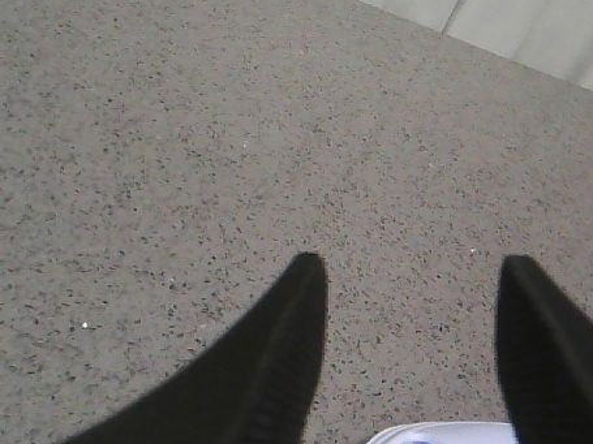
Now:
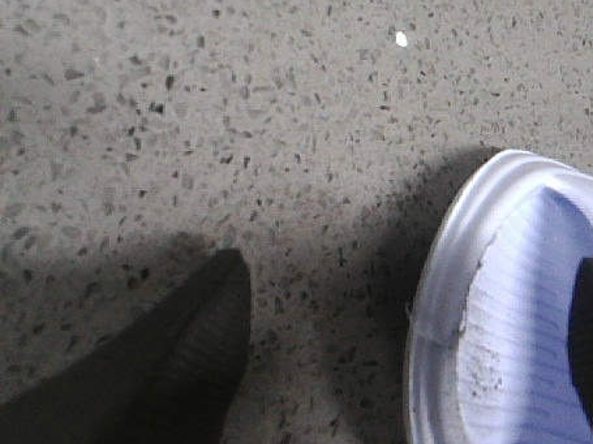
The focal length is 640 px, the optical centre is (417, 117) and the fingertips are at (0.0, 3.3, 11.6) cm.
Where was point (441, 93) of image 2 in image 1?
[334, 410]
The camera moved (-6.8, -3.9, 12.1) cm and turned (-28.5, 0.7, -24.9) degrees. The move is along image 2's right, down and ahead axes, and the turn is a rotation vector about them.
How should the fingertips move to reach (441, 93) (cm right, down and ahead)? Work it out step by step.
In image 1: (334, 410)
Lens distortion: small
Without the rotation = (334, 410) rotated by (28.5, -0.7, 24.9) degrees = (291, 25)
Parallax in x = 291 - 441 = -150 px
Pixels from centre = 291 - 417 = -126 px
Depth = (focal length * move right - pixels from centre * move ahead) / parallax = (640 * (-6.8) - (-126) * 12.1) / (-150) = (-4352 - (-1524.6)) / (-150) = -2827.4 / (-150) = 18.8 cm
Right of the camera = (x - centre x) * depth / focal length = (441 - 417) * 18.8 / 640 = 0.7 cm
Down from the camera = (y - centre y) * depth / focal length = (93 - 117) * 18.8 / 640 = -0.7 cm
Offset = (right, down, depth) - fingertips = (0.7, -0.7, 18.8) - (0.0, 3.3, 11.6) = (0.7, -4.0, 7.2) cm
Between the fingers? no
